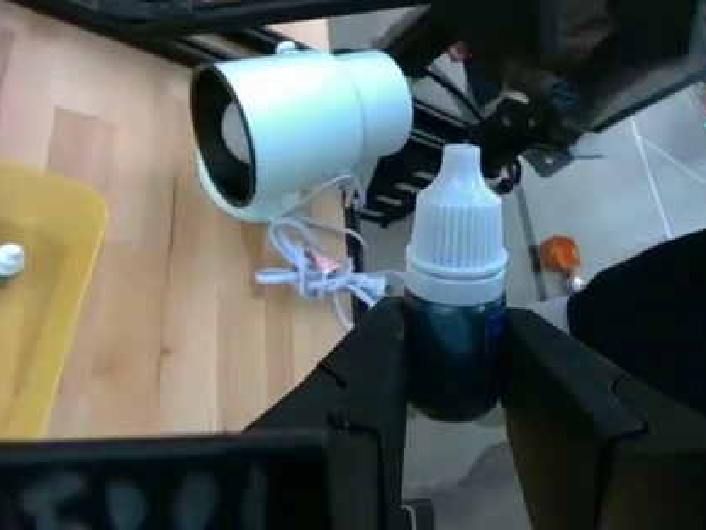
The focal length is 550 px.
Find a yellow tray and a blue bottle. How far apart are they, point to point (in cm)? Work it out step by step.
Yellow tray: pixel (2, 332), depth ≈ 34.7 cm
Blue bottle: pixel (455, 272), depth ≈ 8.9 cm
Gap in the image plane ≈ 27.3 cm
Depth gap = 34.7 - 8.9 = 25.8 cm
Total distance = √(gap in the image plane² + depth gap²) = √(27.3² + 25.8²) = 37.6 cm
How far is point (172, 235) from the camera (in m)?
0.449
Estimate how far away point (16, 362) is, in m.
0.346
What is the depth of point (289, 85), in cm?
39.0
